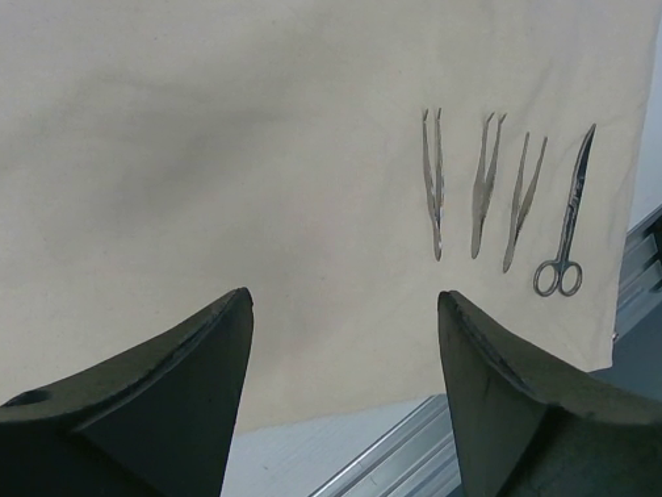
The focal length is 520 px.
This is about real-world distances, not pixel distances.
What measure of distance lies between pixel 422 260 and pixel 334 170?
3.51 inches

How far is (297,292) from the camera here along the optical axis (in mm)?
316

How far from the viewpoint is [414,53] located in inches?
12.21

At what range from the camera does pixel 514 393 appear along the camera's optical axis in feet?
0.247

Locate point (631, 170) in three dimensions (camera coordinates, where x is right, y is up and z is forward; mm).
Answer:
(246, 64, 405)

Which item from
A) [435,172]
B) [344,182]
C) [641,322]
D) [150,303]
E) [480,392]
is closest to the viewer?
[480,392]

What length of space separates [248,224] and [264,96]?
71mm

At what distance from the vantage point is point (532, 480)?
0.067 metres

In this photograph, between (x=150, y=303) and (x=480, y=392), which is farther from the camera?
(x=150, y=303)

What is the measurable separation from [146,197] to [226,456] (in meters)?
0.181

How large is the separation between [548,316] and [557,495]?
37.5cm

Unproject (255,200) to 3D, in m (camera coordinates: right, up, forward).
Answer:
(-0.042, 0.027, 0.294)

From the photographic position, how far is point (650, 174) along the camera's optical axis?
420mm

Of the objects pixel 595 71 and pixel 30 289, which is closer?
pixel 30 289

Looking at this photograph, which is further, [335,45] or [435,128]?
[435,128]

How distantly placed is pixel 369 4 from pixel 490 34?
8.8 centimetres

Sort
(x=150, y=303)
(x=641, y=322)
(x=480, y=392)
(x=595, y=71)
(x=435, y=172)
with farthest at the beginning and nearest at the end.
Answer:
(x=641, y=322) → (x=595, y=71) → (x=435, y=172) → (x=150, y=303) → (x=480, y=392)

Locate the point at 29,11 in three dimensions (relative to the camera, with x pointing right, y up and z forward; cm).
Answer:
(-13.5, 10.7, 23.7)

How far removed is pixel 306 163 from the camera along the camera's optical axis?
30.0 cm

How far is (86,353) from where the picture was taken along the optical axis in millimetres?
278

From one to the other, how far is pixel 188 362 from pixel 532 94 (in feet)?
1.080

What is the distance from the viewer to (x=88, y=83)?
0.252 m

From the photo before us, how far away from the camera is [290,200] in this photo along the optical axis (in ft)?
0.990
